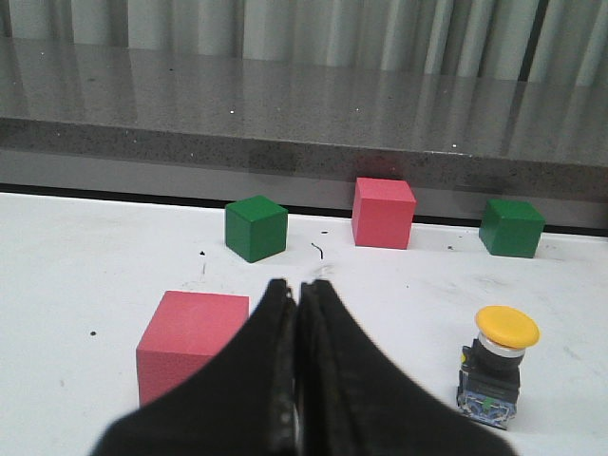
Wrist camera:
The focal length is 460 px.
**Taking depth into account, what's the distance between the spot at pixel x=501, y=367 and the spot at pixel x=93, y=361?**
28.3 centimetres

**What's the depth to the spot at pixel x=501, y=367?**
30.3 centimetres

**In the actual world, the spot at pixel x=84, y=336 is how far from the spot at pixel x=19, y=355?**
4.4 centimetres

**How far back from the lens is the spot at pixel x=19, y=355?**
34.2 centimetres

**Find the distance between the spot at pixel x=84, y=336 and the camera.**
36.5 centimetres

**Check: the spot at pixel x=93, y=361 nearer than 20 centimetres to camera? Answer yes or no.**
no

